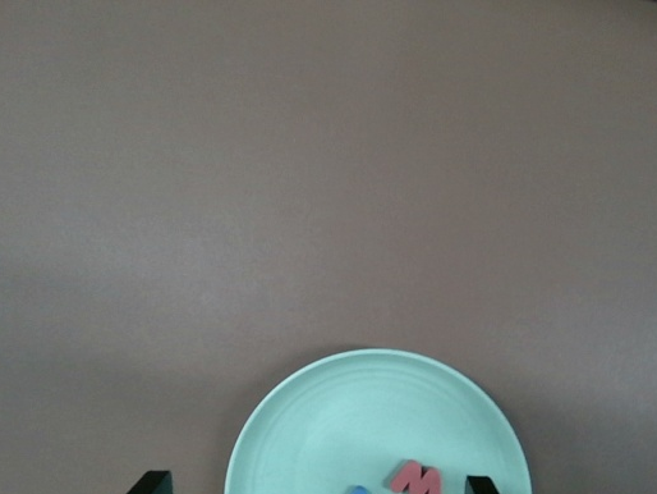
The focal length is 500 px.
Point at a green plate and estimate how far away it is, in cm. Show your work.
Position in the image: (341, 422)
Edges: (226, 481), (529, 481)
Size in the image = 529 - 226 = 303 px
Actual size ~ 19.7 cm
Distance = focal length * actual size / size in the image = 500 * 19.7 / 303 = 32.5 cm
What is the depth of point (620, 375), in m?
0.347
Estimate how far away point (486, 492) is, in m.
0.134
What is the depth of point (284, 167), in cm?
36.2
